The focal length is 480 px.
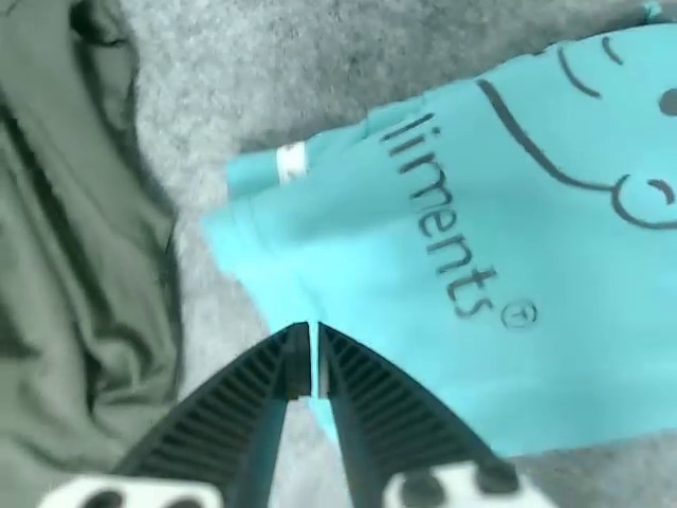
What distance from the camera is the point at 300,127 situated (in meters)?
0.18

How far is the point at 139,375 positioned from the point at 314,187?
4.00 inches

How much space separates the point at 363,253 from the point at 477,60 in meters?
0.08

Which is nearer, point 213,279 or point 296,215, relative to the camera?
point 296,215

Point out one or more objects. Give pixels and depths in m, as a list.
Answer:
- olive shirt (74, 243): 0.176 m
- teal shirt (475, 211): 0.159 m

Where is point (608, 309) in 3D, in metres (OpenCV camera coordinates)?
(0.092, 0.018, 0.163)

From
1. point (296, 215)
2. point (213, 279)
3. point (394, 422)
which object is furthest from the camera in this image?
point (213, 279)

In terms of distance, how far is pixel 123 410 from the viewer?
188 mm

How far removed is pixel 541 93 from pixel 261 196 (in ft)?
0.32

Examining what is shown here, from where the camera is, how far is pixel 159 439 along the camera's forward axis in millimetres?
88

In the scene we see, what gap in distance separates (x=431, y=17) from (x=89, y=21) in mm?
116

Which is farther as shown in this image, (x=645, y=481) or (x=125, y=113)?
(x=645, y=481)

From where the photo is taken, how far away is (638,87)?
0.15m

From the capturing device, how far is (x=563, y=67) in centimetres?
15.2

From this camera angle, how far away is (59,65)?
15.5 centimetres

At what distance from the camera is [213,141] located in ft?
0.59

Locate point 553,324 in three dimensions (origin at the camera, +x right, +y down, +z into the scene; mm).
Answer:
(75, 24, 167)

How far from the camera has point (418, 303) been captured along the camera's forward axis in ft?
0.55
